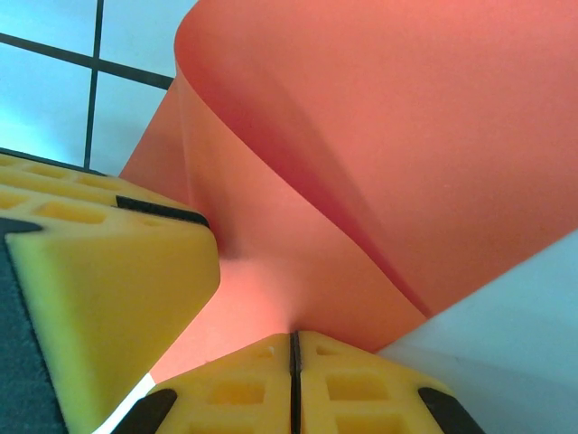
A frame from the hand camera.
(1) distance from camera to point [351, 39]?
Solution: 7.8 centimetres, roughly.
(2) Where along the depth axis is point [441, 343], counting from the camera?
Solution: 7.6 centimetres.
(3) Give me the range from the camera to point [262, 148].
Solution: Depth: 9.3 centimetres.
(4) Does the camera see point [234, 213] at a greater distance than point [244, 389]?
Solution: yes
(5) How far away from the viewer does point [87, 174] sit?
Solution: I'd estimate 9.6 centimetres.
